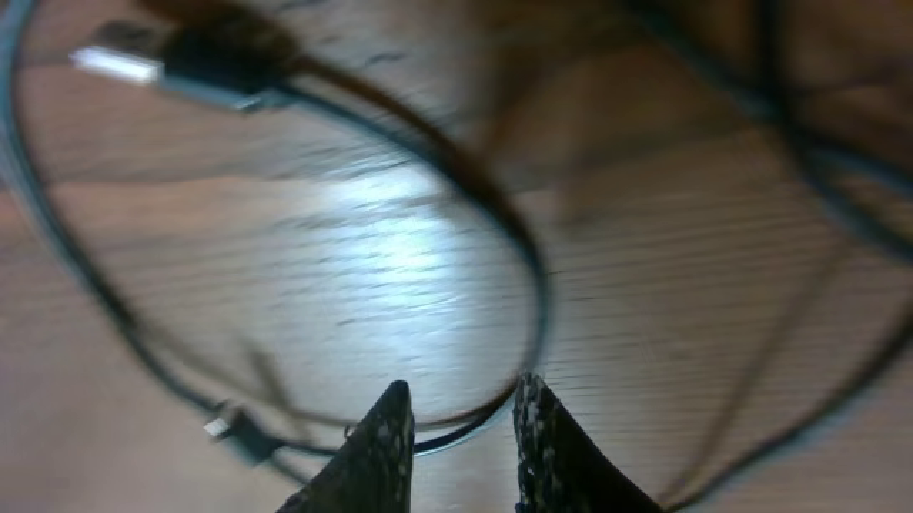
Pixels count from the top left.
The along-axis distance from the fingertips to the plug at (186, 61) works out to 3.4 cm.
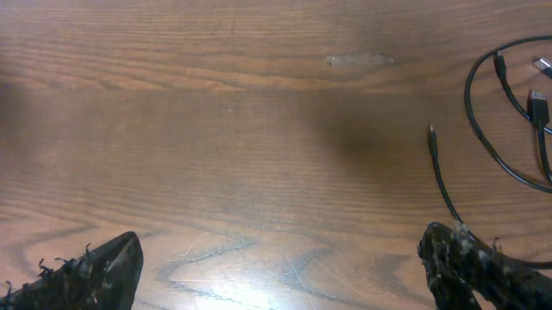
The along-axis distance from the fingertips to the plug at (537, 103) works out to 22.9 cm.
